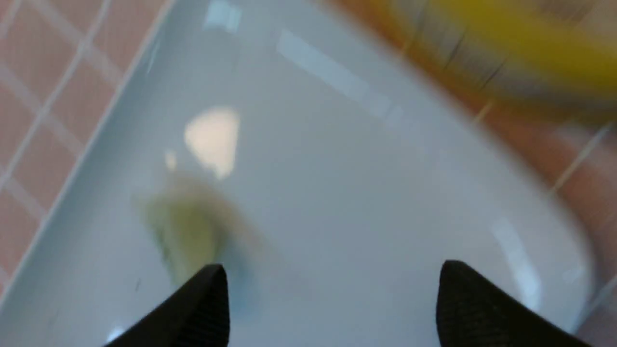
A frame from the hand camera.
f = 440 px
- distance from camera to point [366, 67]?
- Relative to the camera, point [366, 67] sits at a depth of 20.3 centimetres.
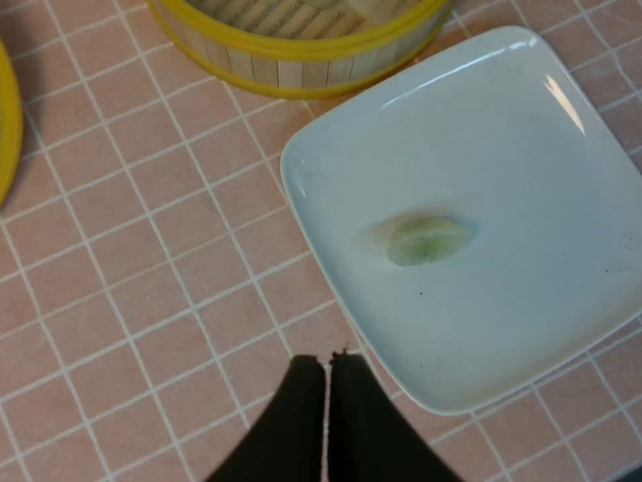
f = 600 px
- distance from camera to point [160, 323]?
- Relative to the camera, point [160, 323] sits at a depth of 42.2 centimetres.
